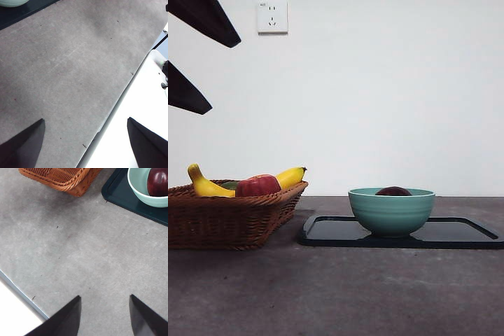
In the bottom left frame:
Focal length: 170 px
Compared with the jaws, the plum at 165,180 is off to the right.
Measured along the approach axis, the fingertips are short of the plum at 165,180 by one hundred ninety-eight millimetres.
